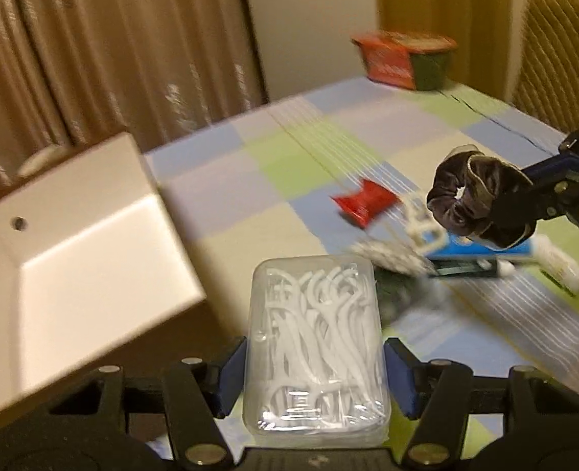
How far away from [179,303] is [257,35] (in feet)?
4.305

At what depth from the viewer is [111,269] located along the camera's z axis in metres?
0.420

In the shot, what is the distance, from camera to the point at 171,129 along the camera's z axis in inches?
59.69

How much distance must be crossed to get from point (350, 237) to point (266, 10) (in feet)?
3.729

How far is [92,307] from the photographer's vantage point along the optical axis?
1.247ft

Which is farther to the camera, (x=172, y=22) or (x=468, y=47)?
(x=172, y=22)

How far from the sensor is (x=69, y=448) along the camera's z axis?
55 mm

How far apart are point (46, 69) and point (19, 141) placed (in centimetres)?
30.2

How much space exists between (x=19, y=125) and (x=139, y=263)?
123.8 centimetres

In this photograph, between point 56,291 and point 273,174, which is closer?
point 56,291

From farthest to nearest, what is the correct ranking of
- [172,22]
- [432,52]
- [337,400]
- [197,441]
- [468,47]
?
[172,22]
[468,47]
[432,52]
[337,400]
[197,441]

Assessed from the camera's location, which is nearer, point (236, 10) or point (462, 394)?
point (462, 394)

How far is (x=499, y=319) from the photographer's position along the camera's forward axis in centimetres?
28.5

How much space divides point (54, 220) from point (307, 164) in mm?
360

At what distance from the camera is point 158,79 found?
1.364 metres

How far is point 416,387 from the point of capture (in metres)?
0.099

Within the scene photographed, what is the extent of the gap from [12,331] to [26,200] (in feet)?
0.554

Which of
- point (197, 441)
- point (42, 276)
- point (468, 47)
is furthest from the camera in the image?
point (468, 47)

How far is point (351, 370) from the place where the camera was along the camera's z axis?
0.134 metres

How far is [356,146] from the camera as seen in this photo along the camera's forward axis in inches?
20.78

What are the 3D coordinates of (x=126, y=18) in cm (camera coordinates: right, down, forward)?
(-62.5, -81.8, 117.7)

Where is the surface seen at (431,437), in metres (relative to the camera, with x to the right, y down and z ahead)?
(0.026, 0.038, 0.061)

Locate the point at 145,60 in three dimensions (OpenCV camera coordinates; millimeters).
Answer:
(-569, -681, 1301)
